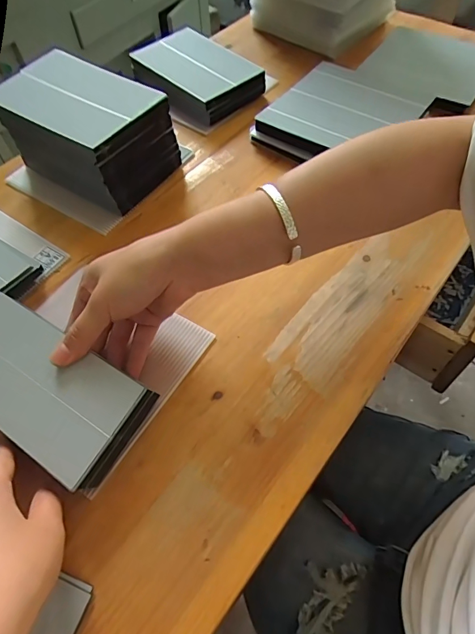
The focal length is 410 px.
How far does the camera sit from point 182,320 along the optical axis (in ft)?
1.220

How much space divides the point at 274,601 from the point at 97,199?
0.491m

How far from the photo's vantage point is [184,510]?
28.7 cm

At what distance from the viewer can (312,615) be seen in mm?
435

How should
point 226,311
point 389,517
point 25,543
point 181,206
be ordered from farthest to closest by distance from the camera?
point 389,517
point 181,206
point 226,311
point 25,543

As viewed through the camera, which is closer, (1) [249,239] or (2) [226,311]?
(1) [249,239]

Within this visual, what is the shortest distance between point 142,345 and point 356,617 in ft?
1.198

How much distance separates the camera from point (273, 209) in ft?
0.936

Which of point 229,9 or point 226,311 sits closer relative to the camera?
point 226,311

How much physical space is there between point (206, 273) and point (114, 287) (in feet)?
0.213

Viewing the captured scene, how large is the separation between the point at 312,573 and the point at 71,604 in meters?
0.296

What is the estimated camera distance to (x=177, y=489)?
0.295 metres

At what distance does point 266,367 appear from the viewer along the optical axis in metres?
0.347

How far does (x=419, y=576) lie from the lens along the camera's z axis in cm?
34.8

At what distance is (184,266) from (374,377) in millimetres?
178

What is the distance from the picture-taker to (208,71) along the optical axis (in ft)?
1.769

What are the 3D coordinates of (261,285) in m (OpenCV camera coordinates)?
(0.023, -0.030, 0.388)

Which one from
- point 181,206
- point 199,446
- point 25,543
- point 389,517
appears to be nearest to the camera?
point 25,543

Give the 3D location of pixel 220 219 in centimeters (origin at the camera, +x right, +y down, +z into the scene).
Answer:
(-1.1, -6.6, 27.7)

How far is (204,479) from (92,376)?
4.35 inches

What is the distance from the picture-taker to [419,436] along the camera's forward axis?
555 mm

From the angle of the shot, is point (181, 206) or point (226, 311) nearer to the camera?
point (226, 311)

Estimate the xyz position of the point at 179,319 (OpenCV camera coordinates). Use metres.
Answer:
(-0.053, 0.002, 0.372)
